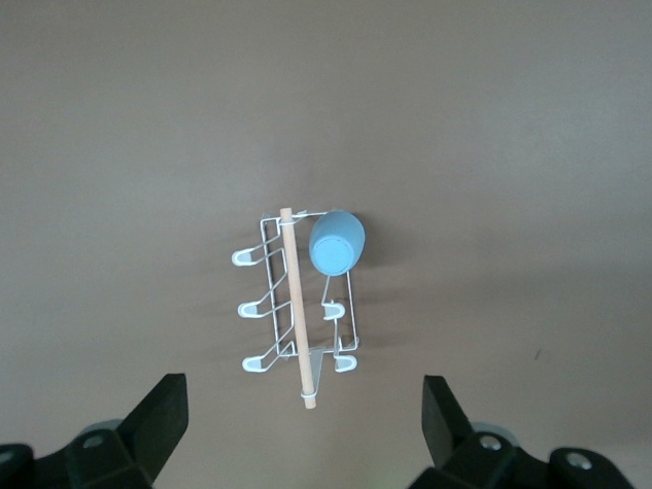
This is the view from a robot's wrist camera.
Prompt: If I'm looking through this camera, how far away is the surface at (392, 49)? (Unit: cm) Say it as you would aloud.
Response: Sixty-one centimetres.

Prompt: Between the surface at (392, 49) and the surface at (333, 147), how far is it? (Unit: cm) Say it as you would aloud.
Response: Seventeen centimetres.

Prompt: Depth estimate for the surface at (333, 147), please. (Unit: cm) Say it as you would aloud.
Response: Sixty-three centimetres.

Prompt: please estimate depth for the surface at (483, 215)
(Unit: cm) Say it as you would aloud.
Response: Sixty-three centimetres.

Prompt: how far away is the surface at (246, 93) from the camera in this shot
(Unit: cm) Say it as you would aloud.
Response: Sixty-three centimetres.

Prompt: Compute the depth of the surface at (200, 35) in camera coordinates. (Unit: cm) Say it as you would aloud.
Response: Sixty-two centimetres.

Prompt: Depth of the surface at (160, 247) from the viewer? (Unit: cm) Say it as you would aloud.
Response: Sixty-six centimetres.

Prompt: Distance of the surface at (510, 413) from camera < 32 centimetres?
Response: No.

